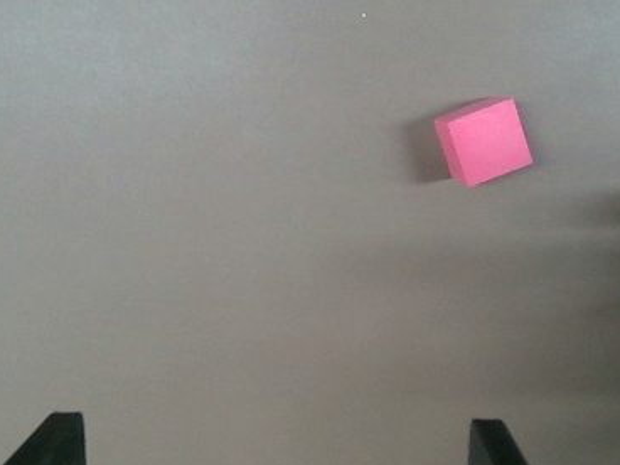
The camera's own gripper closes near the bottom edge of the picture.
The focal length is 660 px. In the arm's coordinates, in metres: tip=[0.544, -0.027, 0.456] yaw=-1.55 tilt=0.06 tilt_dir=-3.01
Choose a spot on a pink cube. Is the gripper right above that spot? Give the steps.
Pink cube: at (484, 142)
Going straight down, the gripper lands at: (305, 206)
Gap right in the picture ≈ 0.154 m
Gap up in the picture ≈ 0.059 m
Picture right, in the arm's axes = (cos(yaw), sin(yaw)) = (cos(-1.55), sin(-1.55)) = (0.021, -1.000)
Picture up, in the arm's axes = (-sin(yaw), cos(yaw)) = (1.000, 0.021)
Move = gap right · picture right + gap up · picture up = 0.154 · (0.021, -1.000) + 0.059 · (1.000, 0.021) = (0.062, -0.153) m
Goal = tip + move = (0.544, -0.027) + (0.062, -0.153) = (0.606, -0.180) m
Distance to move = √(0.062² + (-0.153)²) = 0.165 m
Lined up (within 0.02 m)? 0.165 ≥ 0.02, so no
